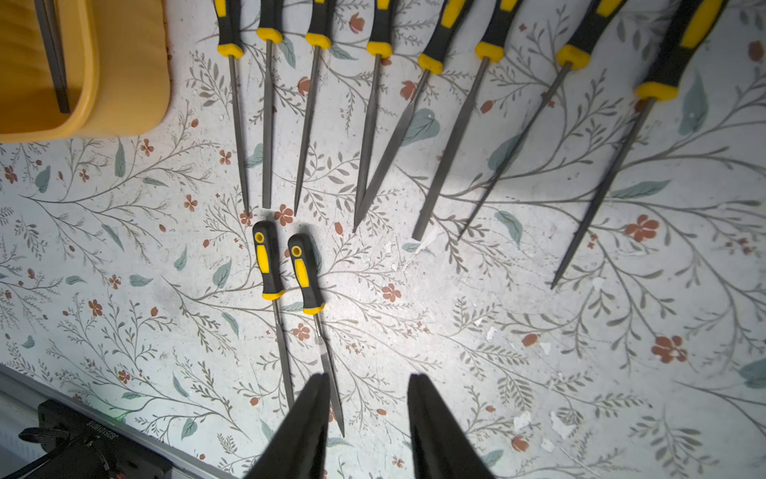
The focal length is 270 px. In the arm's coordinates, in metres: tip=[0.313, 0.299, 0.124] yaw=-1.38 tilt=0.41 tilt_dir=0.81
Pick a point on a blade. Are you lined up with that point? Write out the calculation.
Blade: pixel (405, 118)
Where the gripper would land: (409, 284)
Error right in the image ≈ -0.005 m
Error up in the image ≈ 0.112 m
Image right, in the arm's axes = (cos(yaw), sin(yaw)) = (cos(-1.38), sin(-1.38)) = (0.190, -0.982)
Image up, in the arm's axes = (-sin(yaw), cos(yaw)) = (0.982, 0.190)
Move = error right · image right + error up · image up = -0.005 · (0.190, -0.982) + 0.112 · (0.982, 0.190) = (0.109, 0.026) m
New position = tip + move = (0.313, 0.299) + (0.109, 0.026) = (0.422, 0.325) m
Distance to move = √(0.109² + 0.026²) = 0.112 m
Lined up (within 0.02 m)? 0.112 ≥ 0.02, so no
